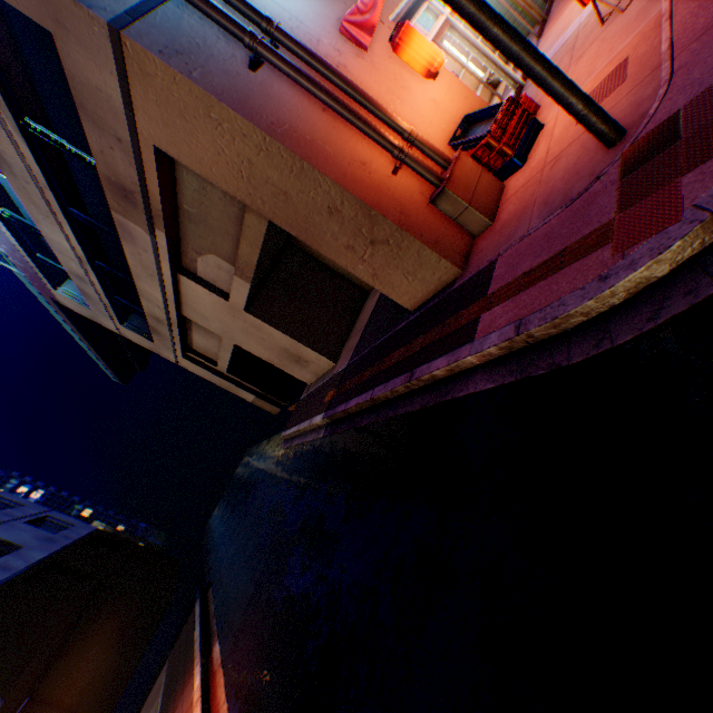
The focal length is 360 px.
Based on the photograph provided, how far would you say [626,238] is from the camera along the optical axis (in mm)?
2902

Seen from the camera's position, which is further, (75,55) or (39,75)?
(39,75)

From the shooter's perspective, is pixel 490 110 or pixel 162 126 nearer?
pixel 162 126

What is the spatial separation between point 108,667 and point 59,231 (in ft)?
59.4

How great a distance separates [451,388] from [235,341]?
415 inches

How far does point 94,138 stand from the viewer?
6480 millimetres

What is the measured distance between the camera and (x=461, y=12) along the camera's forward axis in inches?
133

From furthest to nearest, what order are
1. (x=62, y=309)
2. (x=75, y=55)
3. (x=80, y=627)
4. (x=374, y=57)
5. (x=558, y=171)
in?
(x=62, y=309), (x=80, y=627), (x=374, y=57), (x=75, y=55), (x=558, y=171)

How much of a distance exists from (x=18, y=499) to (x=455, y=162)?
30.0m

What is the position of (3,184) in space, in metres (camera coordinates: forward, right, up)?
(10.75, -10.63, 5.19)

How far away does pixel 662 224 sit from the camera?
265 cm

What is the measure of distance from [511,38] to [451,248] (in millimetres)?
2737

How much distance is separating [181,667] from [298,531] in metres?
5.45

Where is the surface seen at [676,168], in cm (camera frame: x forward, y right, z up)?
(282, 253, 148)

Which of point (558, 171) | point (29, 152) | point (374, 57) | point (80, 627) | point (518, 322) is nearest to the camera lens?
point (518, 322)

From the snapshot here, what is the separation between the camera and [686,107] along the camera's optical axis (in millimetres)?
3088

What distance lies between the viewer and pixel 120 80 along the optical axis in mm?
5203

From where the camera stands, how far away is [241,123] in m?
5.02

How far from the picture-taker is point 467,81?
10953 millimetres

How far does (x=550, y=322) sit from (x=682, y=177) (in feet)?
4.54

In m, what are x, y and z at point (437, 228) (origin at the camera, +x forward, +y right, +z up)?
(5.83, 1.32, 2.09)

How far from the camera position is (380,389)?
6363 mm
